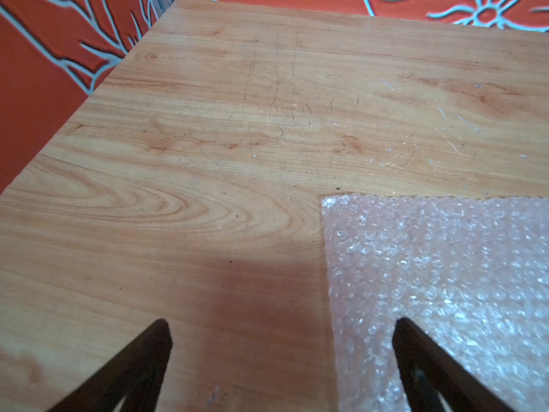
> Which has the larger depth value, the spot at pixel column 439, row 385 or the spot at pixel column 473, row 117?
the spot at pixel column 473, row 117
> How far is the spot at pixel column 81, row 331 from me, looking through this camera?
0.146m
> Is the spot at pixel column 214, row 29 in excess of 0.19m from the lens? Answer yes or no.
yes
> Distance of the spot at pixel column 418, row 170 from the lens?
0.196m
